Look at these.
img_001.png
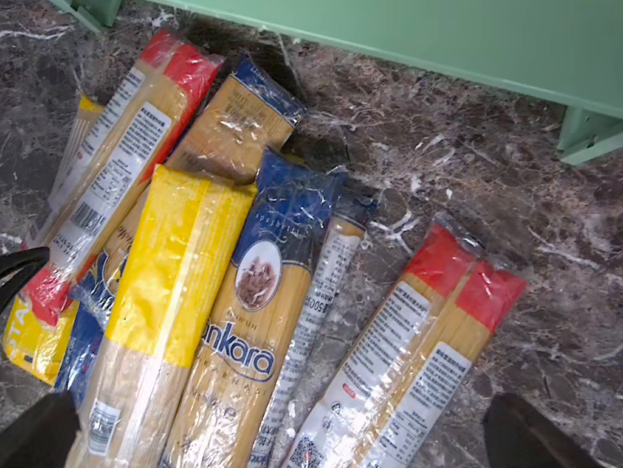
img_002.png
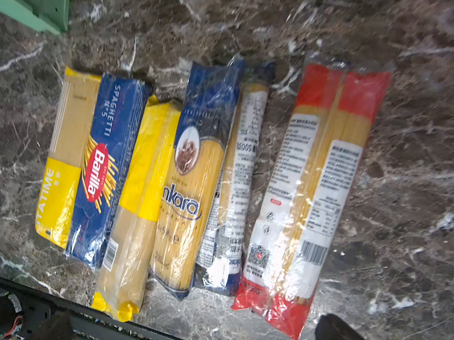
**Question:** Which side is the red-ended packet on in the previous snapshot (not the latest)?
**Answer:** Right

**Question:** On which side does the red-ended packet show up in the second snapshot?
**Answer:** Right

